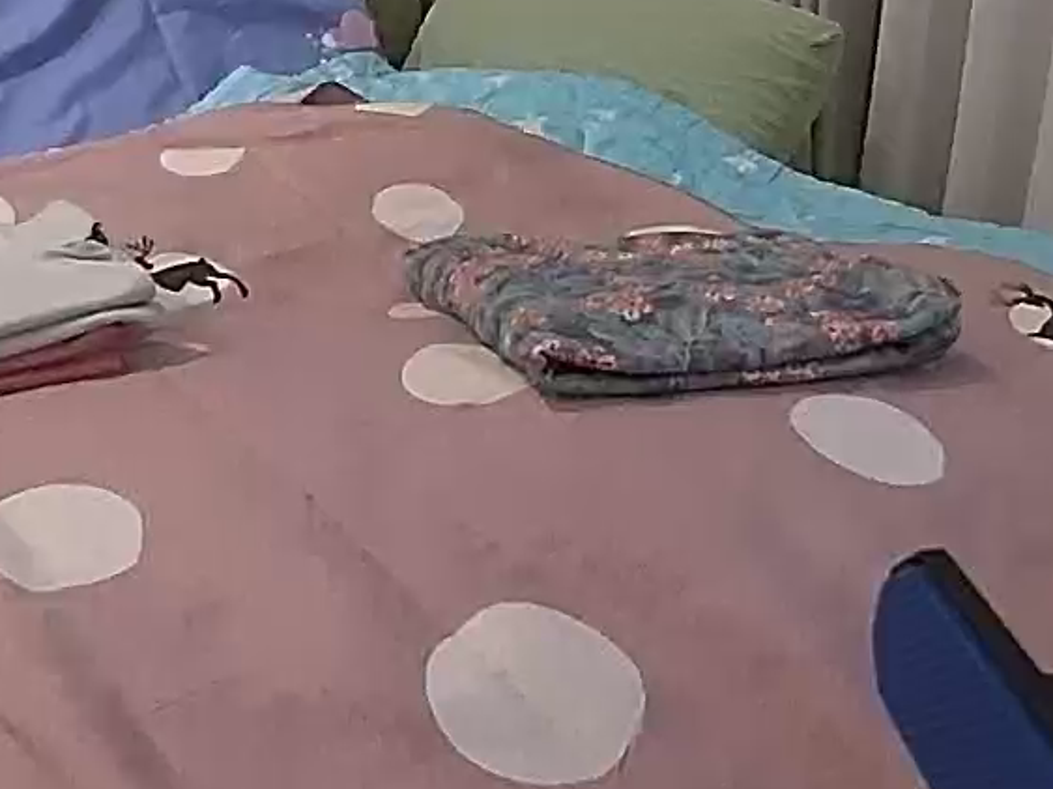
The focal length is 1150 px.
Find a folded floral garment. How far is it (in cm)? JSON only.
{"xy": [685, 307], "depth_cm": 53.0}
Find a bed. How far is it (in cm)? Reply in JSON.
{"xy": [236, 522], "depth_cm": 41.2}
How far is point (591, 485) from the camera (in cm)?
42.5
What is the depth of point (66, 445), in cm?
46.4
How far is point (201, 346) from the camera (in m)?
0.55
